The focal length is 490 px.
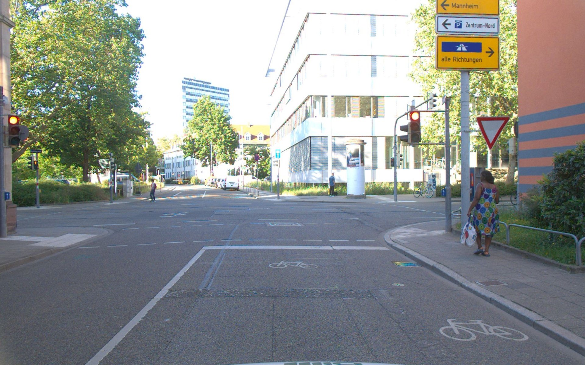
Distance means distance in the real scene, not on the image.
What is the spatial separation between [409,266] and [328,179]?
38.1 m

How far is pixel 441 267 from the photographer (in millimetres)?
8663

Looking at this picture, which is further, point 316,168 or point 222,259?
point 316,168

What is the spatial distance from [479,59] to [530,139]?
685cm

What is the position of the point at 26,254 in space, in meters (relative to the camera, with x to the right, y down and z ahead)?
(-5.86, 1.55, 10.63)

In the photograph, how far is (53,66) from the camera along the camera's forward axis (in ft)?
91.3

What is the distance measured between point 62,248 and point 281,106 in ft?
208

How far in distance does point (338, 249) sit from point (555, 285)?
5.05 meters

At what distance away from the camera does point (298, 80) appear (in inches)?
2154

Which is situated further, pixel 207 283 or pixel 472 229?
pixel 472 229

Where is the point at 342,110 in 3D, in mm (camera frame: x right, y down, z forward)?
(4747, -6969, 52238)

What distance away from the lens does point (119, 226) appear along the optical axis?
17149mm

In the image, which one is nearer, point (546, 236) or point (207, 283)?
point (207, 283)

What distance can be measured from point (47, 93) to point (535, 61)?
32.7 m

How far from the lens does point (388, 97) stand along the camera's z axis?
48.1 m

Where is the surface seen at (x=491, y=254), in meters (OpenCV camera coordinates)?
(3.70, 1.36, 9.40)

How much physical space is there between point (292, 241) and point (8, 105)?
361 inches

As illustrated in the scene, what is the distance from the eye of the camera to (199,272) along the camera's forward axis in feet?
27.4

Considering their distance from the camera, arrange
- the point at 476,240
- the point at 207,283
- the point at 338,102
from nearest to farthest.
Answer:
the point at 207,283 → the point at 476,240 → the point at 338,102

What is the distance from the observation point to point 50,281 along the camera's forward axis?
324 inches

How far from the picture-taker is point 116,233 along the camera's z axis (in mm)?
15481

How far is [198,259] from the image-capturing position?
9576 millimetres

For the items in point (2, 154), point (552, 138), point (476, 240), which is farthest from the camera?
point (552, 138)
